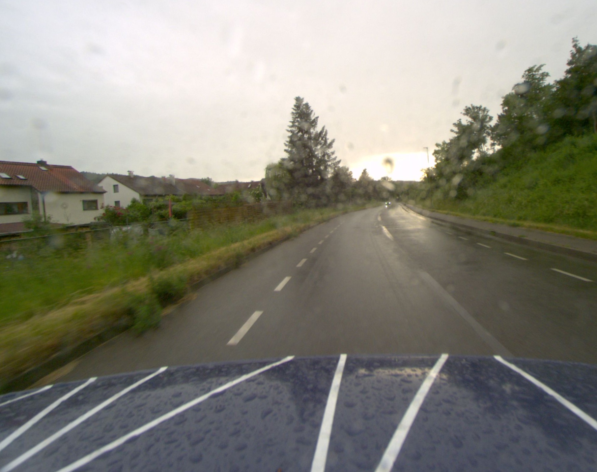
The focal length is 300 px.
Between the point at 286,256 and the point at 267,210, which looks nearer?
the point at 286,256

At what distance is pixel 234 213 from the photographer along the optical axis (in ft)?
71.7

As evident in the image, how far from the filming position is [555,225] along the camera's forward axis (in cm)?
1141

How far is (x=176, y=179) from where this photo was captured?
6010 cm

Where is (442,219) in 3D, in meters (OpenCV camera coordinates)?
(10.38, -1.11, 20.13)

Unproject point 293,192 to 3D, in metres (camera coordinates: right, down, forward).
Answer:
(-0.34, -5.62, 38.83)

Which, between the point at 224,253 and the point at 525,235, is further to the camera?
the point at 525,235

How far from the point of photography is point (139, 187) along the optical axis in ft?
162

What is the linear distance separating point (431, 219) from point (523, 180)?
23.0 feet

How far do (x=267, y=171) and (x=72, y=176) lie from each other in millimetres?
31836

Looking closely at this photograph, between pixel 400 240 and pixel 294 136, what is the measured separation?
3080 centimetres

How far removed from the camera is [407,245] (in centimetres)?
1054

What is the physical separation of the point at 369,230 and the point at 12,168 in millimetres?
40012

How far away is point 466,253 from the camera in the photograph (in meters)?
8.53

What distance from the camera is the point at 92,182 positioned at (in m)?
41.3

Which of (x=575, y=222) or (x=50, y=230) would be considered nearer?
(x=575, y=222)

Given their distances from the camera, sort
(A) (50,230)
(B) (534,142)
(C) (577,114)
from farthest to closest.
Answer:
1. (B) (534,142)
2. (C) (577,114)
3. (A) (50,230)

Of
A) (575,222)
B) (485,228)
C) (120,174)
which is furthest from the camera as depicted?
(120,174)

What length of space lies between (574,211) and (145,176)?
58646 millimetres

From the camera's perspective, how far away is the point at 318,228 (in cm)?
1889

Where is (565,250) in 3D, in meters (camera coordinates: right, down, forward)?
(7.29, 0.45, 7.24)

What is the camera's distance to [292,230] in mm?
13896

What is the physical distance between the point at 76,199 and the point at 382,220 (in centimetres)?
3488
